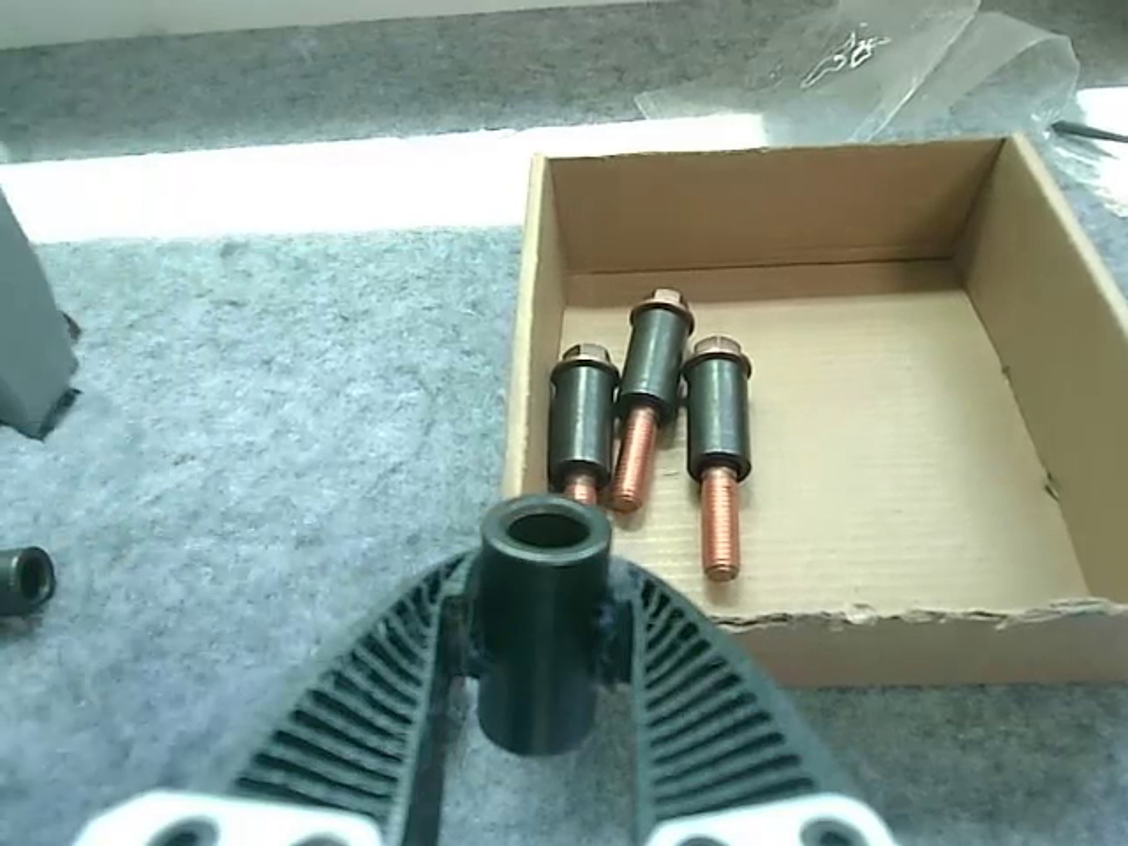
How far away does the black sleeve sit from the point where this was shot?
11.3 centimeters
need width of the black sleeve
1.9 centimeters
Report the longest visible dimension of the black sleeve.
3.8 centimeters
